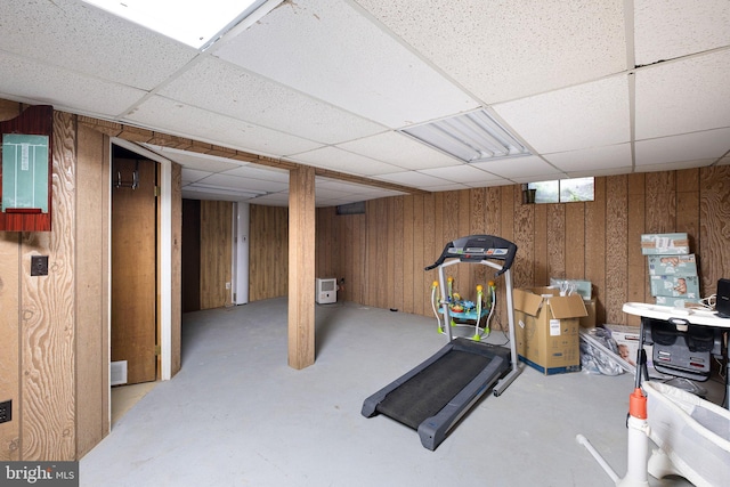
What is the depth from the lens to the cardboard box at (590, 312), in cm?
348.6
